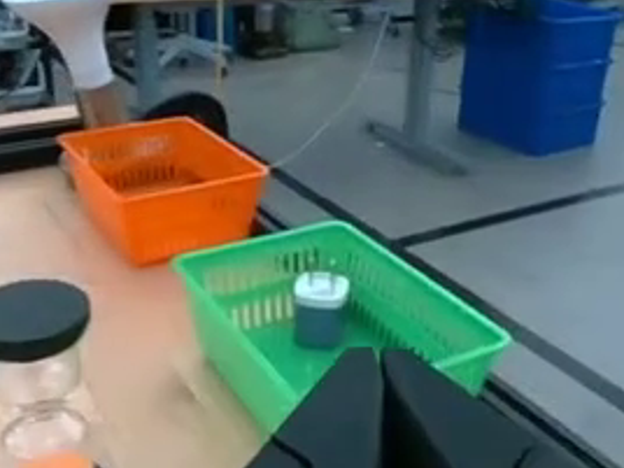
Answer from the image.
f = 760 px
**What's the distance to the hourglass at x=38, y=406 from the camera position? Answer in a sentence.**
Along the camera's viewing axis, the hourglass at x=38, y=406 is 1.0 feet out.

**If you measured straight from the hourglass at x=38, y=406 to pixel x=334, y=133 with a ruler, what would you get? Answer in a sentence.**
The distance from the hourglass at x=38, y=406 to pixel x=334, y=133 is 11.6 feet.

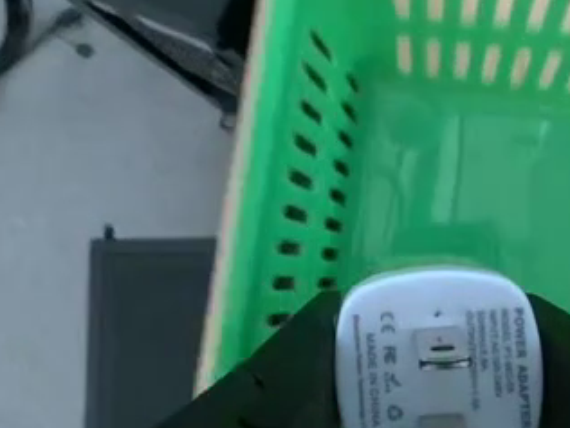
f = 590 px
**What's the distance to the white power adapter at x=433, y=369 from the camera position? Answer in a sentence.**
Along the camera's viewing axis, the white power adapter at x=433, y=369 is 0.3 feet out.

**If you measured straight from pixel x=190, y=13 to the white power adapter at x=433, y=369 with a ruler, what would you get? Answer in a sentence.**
The distance from pixel x=190, y=13 to the white power adapter at x=433, y=369 is 1.5 feet.

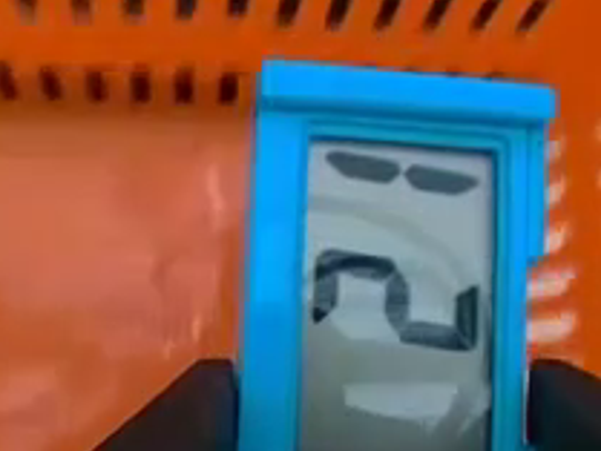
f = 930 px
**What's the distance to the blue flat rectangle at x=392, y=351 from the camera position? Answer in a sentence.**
Along the camera's viewing axis, the blue flat rectangle at x=392, y=351 is 0.3 feet out.

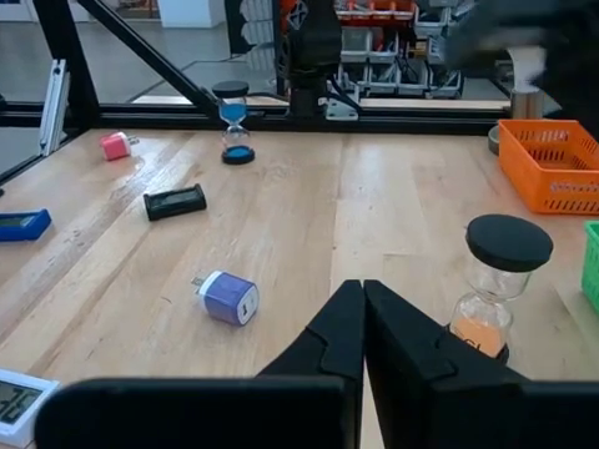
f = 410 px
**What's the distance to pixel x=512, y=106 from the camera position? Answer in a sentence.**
Along the camera's viewing axis, pixel x=512, y=106 is 1.8 feet out.

